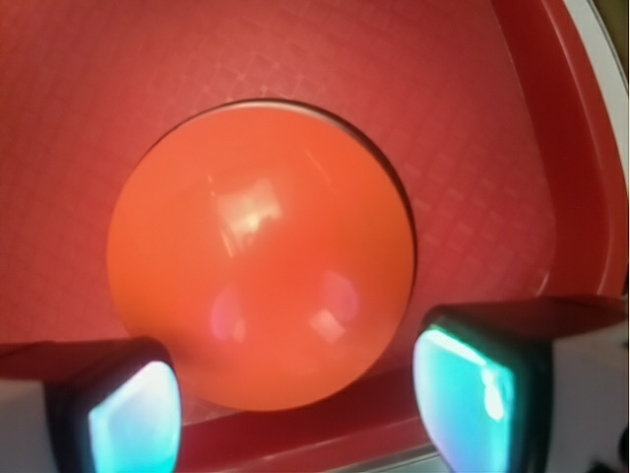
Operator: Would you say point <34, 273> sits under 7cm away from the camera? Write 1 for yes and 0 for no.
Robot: 0
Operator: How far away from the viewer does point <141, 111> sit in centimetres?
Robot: 11
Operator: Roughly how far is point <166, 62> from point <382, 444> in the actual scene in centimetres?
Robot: 14
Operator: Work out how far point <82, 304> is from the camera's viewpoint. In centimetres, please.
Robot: 11
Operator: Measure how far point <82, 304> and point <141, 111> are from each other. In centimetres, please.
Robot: 7
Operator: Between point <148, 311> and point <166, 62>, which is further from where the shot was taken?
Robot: point <166, 62>
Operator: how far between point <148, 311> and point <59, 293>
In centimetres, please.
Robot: 7
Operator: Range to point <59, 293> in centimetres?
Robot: 11
